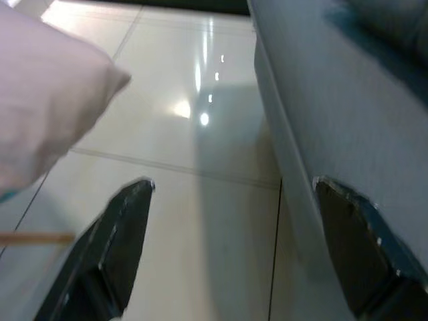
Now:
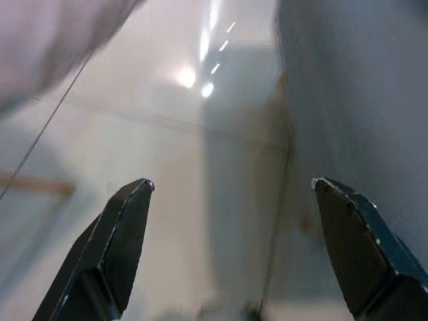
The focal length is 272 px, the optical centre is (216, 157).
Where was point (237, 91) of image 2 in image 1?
[229, 130]
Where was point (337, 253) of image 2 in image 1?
on the gripper
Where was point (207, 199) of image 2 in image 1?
[206, 241]
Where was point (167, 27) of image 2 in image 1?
[159, 73]
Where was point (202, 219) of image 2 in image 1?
[202, 262]
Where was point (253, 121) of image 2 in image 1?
[246, 157]
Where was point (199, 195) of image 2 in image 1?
[198, 237]
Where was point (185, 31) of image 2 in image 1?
[176, 75]
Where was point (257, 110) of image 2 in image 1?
[250, 146]
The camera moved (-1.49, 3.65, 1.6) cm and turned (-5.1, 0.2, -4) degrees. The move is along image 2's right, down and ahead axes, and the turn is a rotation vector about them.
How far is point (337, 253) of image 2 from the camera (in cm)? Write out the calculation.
Match in image 1: it moves with the camera, so can't triangulate
Depth by eye ≈ 9.0 cm
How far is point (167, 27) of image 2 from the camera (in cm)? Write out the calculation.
Match in image 1: (159, 73)
Lens distortion: small
Corrected for the turn = (159, 73) rotated by (5.1, -0.2, 4) degrees = (163, 42)
Parallax in y = 42 - 27 = 15 px
Pixels from centre = 42 - 157 = -115 px
Depth = (focal length * move down - pixels from centre * move ahead) / parallax = (272 * 3.65 - (-115) * 1.6) / 15 = (992.8 - (-184)) / 15 = 1176.8 / 15 = 78.5 cm
